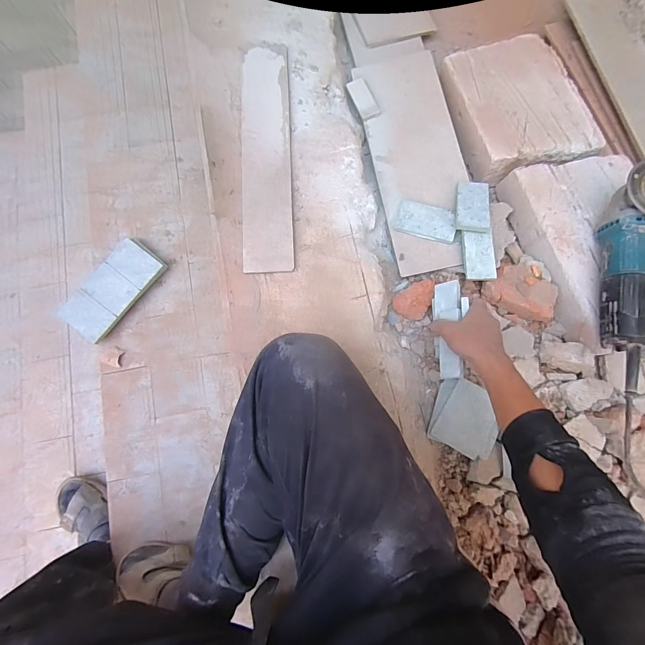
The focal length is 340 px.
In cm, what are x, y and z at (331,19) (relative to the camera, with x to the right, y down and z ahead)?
(1.7, -57.4, 64.5)

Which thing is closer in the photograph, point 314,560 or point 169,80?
point 314,560

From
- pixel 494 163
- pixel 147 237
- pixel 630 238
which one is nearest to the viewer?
pixel 630 238

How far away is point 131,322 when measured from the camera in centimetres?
69.8

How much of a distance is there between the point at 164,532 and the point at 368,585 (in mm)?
466

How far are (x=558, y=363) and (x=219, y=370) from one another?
59.2 cm

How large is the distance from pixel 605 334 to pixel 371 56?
64.6cm

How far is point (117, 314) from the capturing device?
66.8cm

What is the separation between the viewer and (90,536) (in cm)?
71.4

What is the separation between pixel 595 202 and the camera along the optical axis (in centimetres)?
56.5

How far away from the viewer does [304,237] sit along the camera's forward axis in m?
0.557

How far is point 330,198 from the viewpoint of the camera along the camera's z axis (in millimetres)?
570

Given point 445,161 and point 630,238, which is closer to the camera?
point 630,238

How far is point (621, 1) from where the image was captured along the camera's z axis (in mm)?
732

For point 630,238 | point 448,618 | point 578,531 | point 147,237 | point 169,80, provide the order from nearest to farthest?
point 578,531
point 448,618
point 630,238
point 147,237
point 169,80

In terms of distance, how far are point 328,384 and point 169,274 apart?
1.708 feet

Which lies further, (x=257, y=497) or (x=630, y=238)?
(x=630, y=238)

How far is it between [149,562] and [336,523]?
40.5 cm

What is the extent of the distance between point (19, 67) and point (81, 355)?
92.8 centimetres

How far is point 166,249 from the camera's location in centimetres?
72.7

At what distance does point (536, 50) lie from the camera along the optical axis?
62.7 centimetres

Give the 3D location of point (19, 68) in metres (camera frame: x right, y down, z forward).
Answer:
(-0.928, -0.778, 1.043)

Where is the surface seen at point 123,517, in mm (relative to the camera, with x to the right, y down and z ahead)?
(-366, 358, 628)
